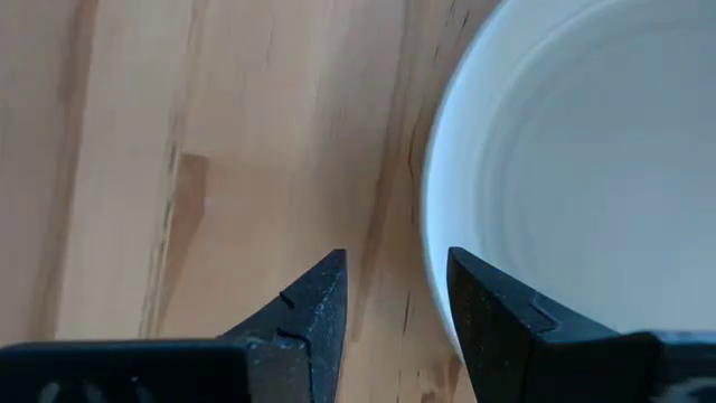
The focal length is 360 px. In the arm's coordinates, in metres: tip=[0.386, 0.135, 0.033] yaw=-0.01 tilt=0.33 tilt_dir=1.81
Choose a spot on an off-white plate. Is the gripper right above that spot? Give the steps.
Off-white plate: at (571, 184)
Going straight down, the gripper lands at: (398, 244)
Gap right in the image ≈ 0.068 m
Gap up in the image ≈ 0.024 m
Image right, in the arm's axes = (cos(yaw), sin(yaw)) = (cos(-0.01), sin(-0.01)) = (1.000, -0.010)
Image up, in the arm's axes = (-sin(yaw), cos(yaw)) = (0.010, 1.000)
Move = gap right × image right + gap up × image up = 0.068 × (1.000, -0.010) + 0.024 × (0.010, 1.000) = (0.068, 0.023) m
Goal = tip + move = (0.386, 0.135) + (0.068, 0.023) = (0.454, 0.158) m
Length of the move = √(0.068² + 0.023²) = 0.072 m
Lined up (within 0.02 m)? 0.072 ≥ 0.02, so no
